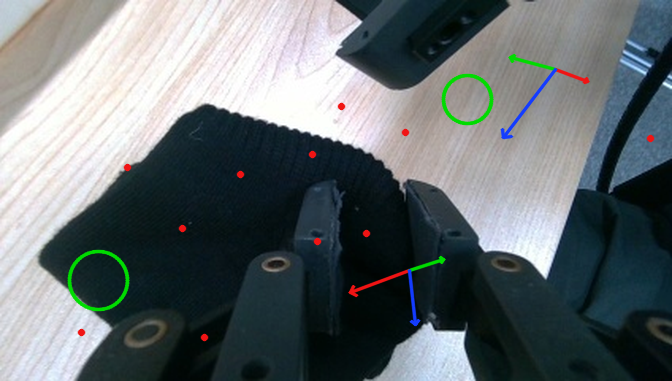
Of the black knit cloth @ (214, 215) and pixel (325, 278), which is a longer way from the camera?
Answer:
the black knit cloth @ (214, 215)
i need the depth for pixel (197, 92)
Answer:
14.6 centimeters
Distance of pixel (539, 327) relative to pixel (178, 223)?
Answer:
8.3 centimeters
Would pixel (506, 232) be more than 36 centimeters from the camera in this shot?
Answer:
no
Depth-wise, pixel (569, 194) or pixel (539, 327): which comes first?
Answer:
pixel (539, 327)
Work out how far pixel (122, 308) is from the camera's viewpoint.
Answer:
7.9 centimeters
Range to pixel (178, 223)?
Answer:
9.0 centimeters
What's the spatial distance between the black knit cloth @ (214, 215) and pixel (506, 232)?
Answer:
11.9 centimeters
